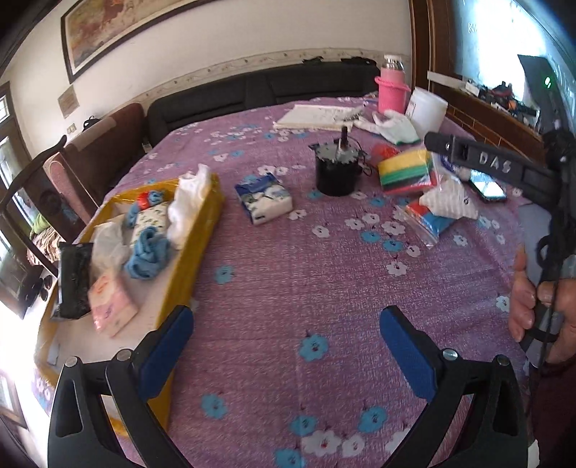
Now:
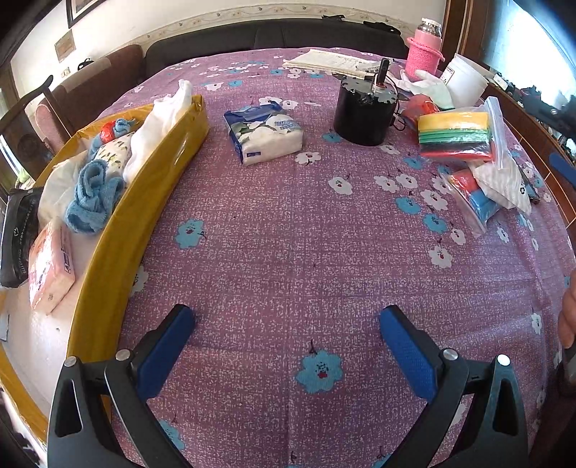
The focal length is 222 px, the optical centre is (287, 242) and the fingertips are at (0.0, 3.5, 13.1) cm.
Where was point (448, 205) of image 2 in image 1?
[405, 229]
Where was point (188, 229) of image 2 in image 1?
[222, 271]
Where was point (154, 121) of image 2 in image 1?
[183, 195]
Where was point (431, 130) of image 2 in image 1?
[387, 173]
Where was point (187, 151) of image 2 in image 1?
[213, 218]
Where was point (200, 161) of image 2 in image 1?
[223, 224]
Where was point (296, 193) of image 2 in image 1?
[291, 241]
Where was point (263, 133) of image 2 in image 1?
[264, 202]
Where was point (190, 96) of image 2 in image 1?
[209, 176]
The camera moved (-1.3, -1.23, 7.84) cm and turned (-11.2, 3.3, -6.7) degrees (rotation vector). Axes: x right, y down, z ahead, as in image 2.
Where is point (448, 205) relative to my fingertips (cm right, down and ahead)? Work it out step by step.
Same point in image 1: (405, 229)
Lens distortion: too large to triangulate
Estimated depth ≈ 15.3 cm
Right of the camera ≈ 14.0 cm
Down from the camera ≈ -3.2 cm
From the fingertips = (right, down, depth) - fingertips = (14.0, -3.2, 15.3) - (0.0, 3.5, 13.1) = (14.0, -6.7, 2.2) cm
If I closed now, would that point be between the fingertips? no
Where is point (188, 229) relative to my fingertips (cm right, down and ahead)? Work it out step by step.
Same point in image 1: (222, 271)
Lens distortion: too large to triangulate
Estimated depth ≈ 13.9 cm
Right of the camera ≈ -6.7 cm
Down from the camera ≈ -0.9 cm
From the fingertips = (right, down, depth) - fingertips = (-6.7, -0.9, 13.9) - (0.0, 3.5, 13.1) = (-6.7, -4.4, 0.8) cm
If I closed now, would that point be between the fingertips? no
